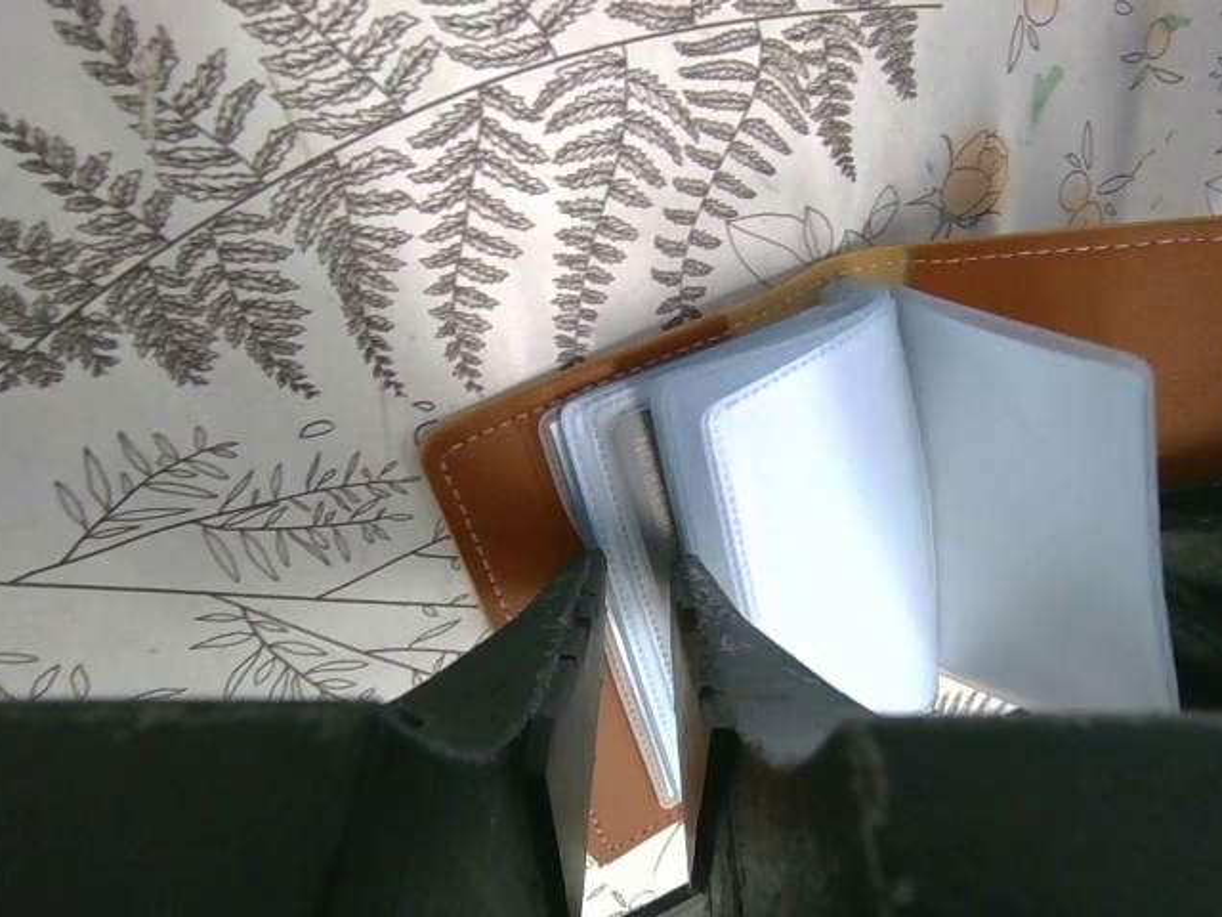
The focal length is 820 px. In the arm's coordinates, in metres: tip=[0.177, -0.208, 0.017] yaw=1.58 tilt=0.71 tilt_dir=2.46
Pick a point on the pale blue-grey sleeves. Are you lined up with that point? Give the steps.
Pale blue-grey sleeves: pixel (827, 497)
Spot straight below the gripper: (635, 570)
Error right in the image: about 0.030 m
Error up in the image: about 0.014 m
Image right, in the arm's axes = (cos(yaw), sin(yaw)) = (cos(1.58), sin(1.58)) = (-0.009, 1.000)
Image up, in the arm's axes = (-sin(yaw), cos(yaw)) = (-1.000, -0.009)
Move = error right * image right + error up * image up = 0.030 * (-0.009, 1.000) + 0.014 * (-1.000, -0.009) = (-0.014, 0.030) m
Target = tip + move = (0.177, -0.208) + (-0.014, 0.030) = (0.163, -0.178) m
Length of the move = sqrt((-0.014)^2 + 0.030^2) = 0.033 m
Lined up (within 0.02 m)? 0.033 >= 0.02, so no
